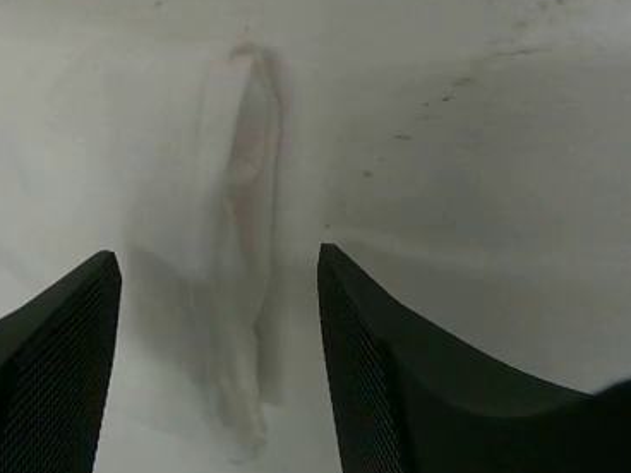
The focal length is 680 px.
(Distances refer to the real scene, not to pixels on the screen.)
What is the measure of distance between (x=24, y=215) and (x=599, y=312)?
166 mm

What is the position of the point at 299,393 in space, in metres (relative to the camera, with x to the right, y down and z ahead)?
(-0.005, 0.041, 0.181)

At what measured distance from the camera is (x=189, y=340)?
0.190 metres

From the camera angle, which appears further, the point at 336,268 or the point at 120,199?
the point at 120,199

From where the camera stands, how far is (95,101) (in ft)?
0.594

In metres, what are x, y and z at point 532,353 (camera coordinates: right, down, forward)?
(0.045, 0.024, 0.149)

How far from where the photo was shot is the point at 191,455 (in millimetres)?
207

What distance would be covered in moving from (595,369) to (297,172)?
0.246ft

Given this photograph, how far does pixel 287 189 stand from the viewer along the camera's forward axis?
164 mm

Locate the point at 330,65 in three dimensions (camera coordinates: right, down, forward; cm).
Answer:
(0.3, -3.8, 14.9)

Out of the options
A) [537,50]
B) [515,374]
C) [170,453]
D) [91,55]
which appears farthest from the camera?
[170,453]

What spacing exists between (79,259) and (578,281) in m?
0.139

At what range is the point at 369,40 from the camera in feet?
0.469

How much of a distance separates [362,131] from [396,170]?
0.011 m

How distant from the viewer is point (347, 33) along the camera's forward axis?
14.5 centimetres

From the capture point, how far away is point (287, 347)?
17.8 centimetres

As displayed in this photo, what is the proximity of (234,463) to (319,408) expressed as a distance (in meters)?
0.039

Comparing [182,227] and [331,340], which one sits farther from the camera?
[182,227]

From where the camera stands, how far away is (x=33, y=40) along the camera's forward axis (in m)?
0.186

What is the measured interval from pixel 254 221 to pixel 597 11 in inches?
3.49

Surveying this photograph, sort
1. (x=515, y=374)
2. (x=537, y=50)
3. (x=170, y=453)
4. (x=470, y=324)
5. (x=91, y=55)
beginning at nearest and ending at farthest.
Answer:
1. (x=515, y=374)
2. (x=537, y=50)
3. (x=470, y=324)
4. (x=91, y=55)
5. (x=170, y=453)

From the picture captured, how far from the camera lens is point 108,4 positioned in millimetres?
171

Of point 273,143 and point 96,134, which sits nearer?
point 273,143
